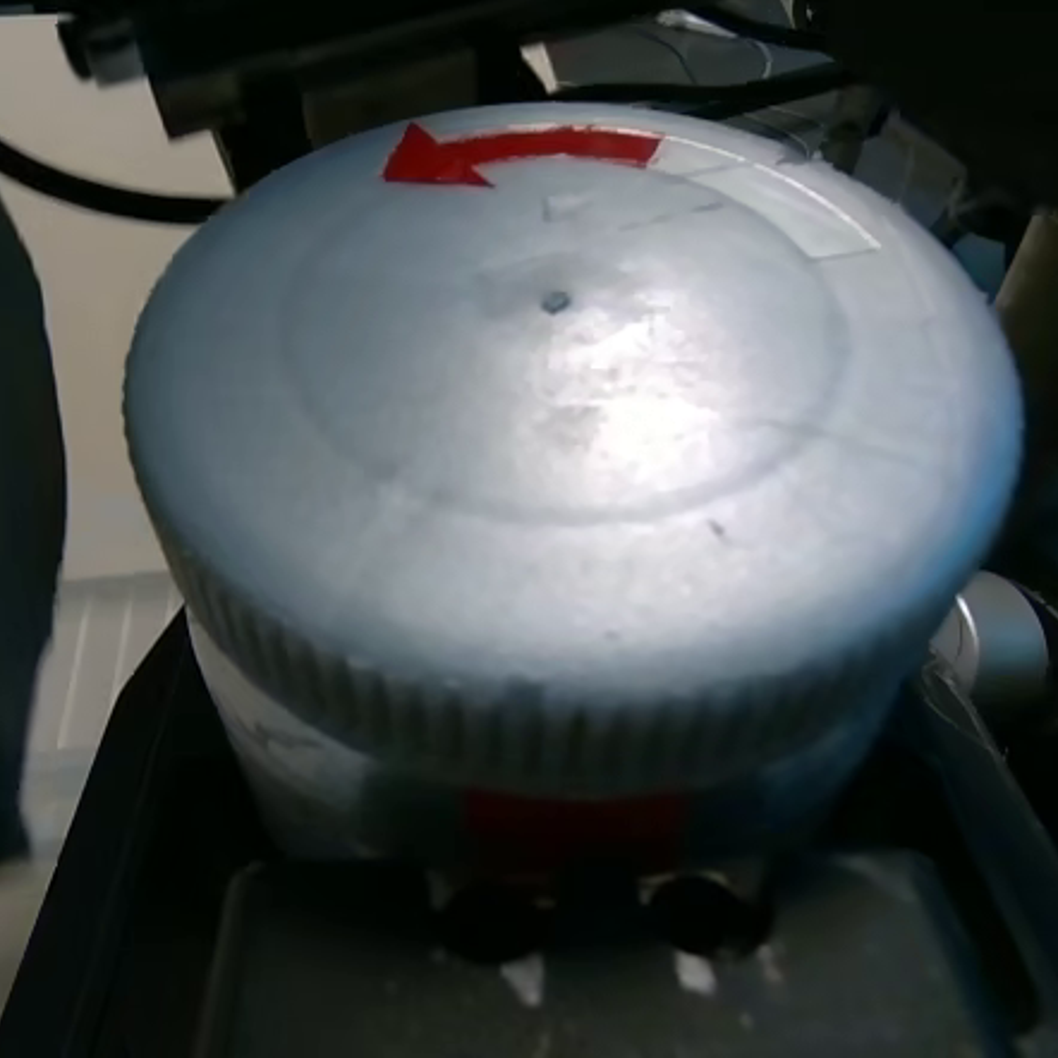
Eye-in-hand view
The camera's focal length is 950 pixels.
Q: Confirm or deny: the ridged grey cap at (587, 477) is wider than 1 inch. Reply YES or NO.
A: YES
Q: distance the red arrow at (422, 159) and the ridged grey cap at (587, 477)
[inches] Number only.
A: 1.4
Q: Which is more close to camera, the red arrow at (422, 159) or the ridged grey cap at (587, 477)?
A: ridged grey cap
